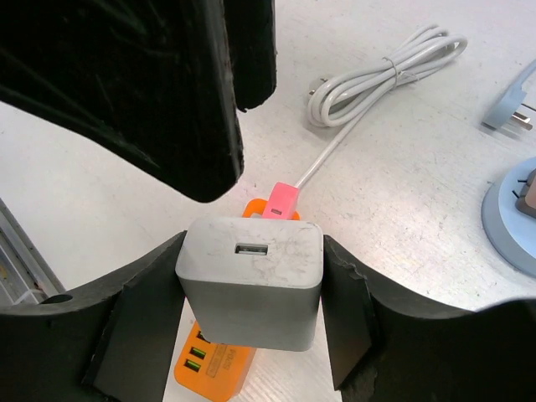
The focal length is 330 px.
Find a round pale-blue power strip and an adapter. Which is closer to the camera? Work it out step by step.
Round pale-blue power strip: at (511, 229), depth ≈ 25.0 cm
Adapter: at (249, 272), depth ≈ 11.7 cm
Compare the depths: 11.7 < 25.0
Answer: adapter
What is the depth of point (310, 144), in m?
0.338
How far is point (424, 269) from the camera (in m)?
0.276
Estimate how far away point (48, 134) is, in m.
0.400
